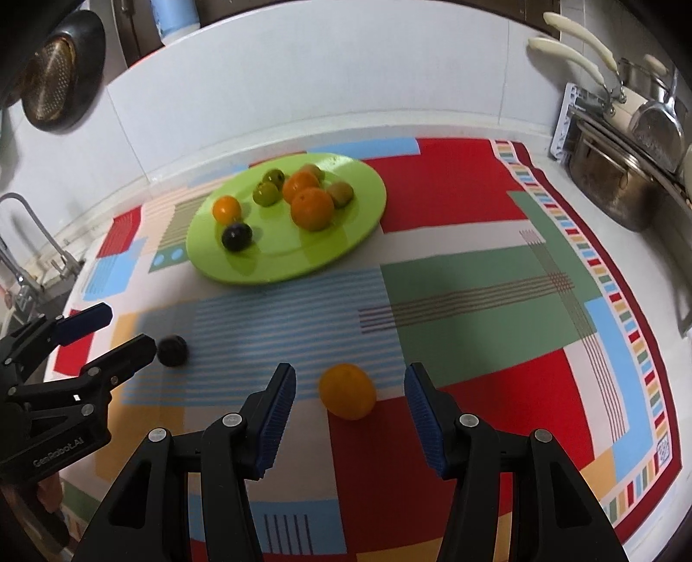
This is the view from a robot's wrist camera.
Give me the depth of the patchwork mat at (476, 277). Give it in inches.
Around 8.1 inches.

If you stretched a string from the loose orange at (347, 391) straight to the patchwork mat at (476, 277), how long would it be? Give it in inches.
Around 5.7 inches.

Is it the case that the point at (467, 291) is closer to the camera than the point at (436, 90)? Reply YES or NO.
YES.

